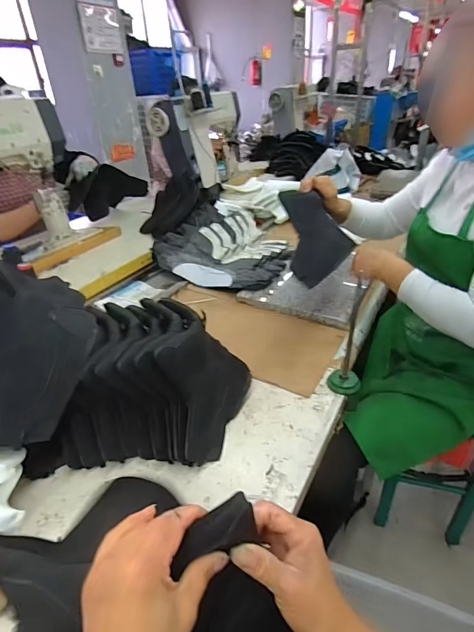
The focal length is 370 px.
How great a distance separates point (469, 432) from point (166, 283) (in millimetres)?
856

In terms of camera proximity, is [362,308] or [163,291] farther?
[163,291]

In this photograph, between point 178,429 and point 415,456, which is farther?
point 415,456

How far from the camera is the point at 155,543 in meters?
0.242

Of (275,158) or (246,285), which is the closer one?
(246,285)

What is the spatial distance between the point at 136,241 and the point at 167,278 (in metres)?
0.195

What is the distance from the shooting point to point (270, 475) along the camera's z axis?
0.568 metres

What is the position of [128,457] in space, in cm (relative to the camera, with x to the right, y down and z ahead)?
(-17.1, 22.2, 59.0)

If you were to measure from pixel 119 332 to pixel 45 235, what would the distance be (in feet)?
2.628

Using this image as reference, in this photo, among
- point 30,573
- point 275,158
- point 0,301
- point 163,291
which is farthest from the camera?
point 275,158

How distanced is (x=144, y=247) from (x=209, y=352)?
2.243 ft

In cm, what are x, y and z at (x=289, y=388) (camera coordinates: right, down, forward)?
(10.0, 13.9, 71.5)

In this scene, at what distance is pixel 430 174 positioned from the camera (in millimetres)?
865

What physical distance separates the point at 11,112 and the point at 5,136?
2.55 inches

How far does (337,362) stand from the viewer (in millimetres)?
780

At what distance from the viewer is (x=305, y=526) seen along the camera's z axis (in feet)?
1.031

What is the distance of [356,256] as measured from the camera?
2.837 ft

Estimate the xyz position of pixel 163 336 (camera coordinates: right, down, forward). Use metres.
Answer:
(-0.118, 0.033, 0.601)

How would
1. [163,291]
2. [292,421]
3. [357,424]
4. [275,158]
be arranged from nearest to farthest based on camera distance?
[292,421], [357,424], [163,291], [275,158]

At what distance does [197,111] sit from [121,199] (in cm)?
55.0

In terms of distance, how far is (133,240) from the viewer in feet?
4.052

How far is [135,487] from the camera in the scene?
42.6 cm

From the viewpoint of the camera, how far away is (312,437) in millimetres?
619
